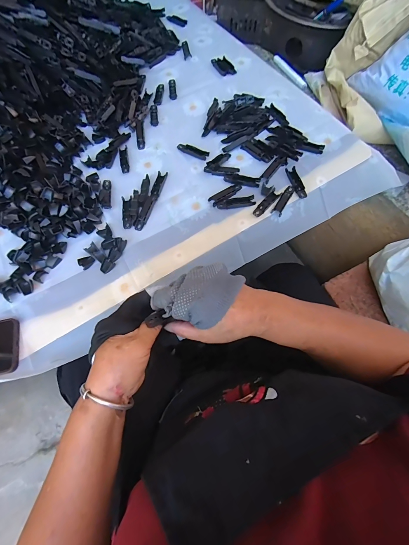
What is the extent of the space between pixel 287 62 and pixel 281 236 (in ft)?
1.986

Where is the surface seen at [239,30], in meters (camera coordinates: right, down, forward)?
(0.103, -0.708, 0.789)

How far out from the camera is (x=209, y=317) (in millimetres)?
286

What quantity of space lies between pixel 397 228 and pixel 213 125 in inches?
18.23

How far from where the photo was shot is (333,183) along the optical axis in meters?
0.486

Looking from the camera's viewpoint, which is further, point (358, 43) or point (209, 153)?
point (358, 43)

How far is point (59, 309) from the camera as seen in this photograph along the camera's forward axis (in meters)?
0.408

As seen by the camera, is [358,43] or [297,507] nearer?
[297,507]

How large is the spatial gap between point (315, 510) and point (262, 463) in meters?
0.044

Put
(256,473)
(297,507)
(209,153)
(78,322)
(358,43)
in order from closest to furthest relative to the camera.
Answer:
(297,507) → (256,473) → (78,322) → (209,153) → (358,43)

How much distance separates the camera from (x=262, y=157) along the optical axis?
0.501 metres

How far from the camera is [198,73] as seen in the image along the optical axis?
61.1 cm

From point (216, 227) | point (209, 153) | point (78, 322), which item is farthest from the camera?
point (209, 153)

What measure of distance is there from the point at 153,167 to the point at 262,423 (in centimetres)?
45.1

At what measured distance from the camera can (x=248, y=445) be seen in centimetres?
22.3

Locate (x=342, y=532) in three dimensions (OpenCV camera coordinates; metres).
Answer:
(0.081, 0.152, 0.158)

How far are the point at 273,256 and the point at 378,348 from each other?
0.709 m

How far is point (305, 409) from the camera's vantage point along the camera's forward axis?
232 mm

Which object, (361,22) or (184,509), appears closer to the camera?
(184,509)

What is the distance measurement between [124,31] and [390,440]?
831mm

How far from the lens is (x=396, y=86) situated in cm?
57.9

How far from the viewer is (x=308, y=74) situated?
72.5 cm

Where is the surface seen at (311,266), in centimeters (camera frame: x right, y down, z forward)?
(37.3, -2.2, 93.9)
